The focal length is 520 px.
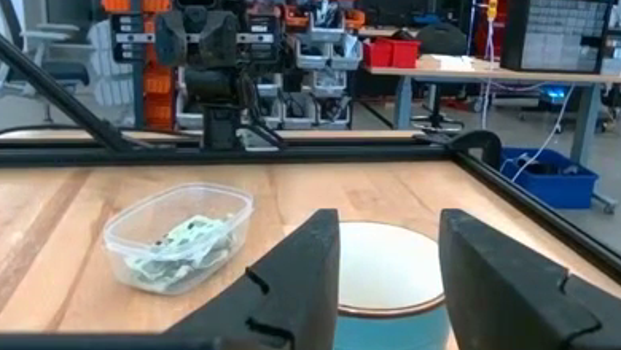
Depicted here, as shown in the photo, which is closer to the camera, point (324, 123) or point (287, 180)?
point (287, 180)

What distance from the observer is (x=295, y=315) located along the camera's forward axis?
0.064 meters

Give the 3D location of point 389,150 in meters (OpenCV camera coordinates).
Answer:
(0.126, -0.040, 0.804)

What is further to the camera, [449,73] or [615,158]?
[615,158]

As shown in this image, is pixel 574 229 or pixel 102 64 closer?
pixel 574 229

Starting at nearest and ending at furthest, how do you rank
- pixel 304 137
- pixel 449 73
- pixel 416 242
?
pixel 416 242
pixel 304 137
pixel 449 73

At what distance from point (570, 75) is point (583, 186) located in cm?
66.2

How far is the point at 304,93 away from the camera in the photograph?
7.788ft

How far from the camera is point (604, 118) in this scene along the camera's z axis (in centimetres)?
477.5

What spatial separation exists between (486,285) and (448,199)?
60.8 cm

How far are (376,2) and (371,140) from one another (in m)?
4.255

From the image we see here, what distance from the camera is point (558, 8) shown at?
2395 mm

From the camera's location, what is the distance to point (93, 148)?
0.743 m

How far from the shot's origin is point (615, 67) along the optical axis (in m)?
2.621

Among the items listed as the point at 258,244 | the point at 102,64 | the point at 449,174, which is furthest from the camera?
the point at 102,64

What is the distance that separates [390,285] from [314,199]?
0.401 meters

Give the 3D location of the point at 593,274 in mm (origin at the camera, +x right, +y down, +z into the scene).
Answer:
(281, 99, 499)

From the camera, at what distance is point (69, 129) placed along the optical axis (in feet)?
2.786

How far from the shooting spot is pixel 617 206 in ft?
9.649

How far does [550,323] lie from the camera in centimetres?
6.1

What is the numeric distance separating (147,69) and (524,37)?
1865mm

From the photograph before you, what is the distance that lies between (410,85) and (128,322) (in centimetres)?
239.7

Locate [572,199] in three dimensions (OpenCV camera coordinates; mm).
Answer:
(1467, 138, 2796)
